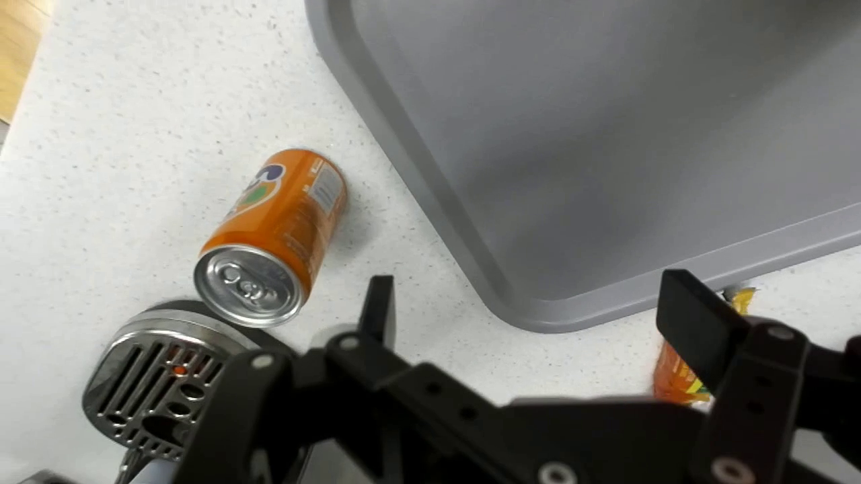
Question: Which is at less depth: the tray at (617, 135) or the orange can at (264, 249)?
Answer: The orange can.

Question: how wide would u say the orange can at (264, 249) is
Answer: 5.4 centimetres.

